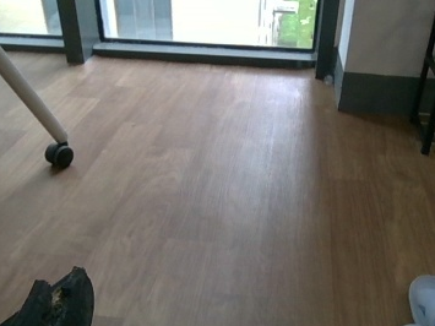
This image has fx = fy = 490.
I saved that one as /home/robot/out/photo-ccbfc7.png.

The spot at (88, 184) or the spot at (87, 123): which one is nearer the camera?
spot at (88, 184)

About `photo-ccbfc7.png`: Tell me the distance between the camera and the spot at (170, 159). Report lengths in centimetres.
110.3

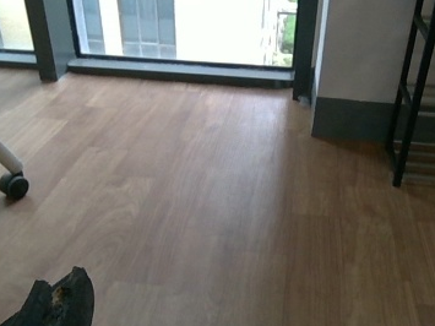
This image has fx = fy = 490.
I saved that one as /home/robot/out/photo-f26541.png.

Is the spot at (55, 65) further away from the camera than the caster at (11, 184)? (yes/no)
yes

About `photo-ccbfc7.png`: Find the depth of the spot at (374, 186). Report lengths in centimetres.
100.0

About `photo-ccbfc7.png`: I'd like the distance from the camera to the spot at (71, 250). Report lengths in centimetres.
84.5

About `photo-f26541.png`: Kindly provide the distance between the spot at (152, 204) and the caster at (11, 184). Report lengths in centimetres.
29.4

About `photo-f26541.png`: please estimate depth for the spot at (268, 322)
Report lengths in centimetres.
76.9

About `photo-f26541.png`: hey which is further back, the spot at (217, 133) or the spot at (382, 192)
spot at (217, 133)

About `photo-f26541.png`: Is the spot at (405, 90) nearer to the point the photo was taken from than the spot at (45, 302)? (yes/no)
no

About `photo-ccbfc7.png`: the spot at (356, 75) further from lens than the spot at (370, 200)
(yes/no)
yes

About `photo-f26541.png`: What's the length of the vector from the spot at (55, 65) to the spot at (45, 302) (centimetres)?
168.6

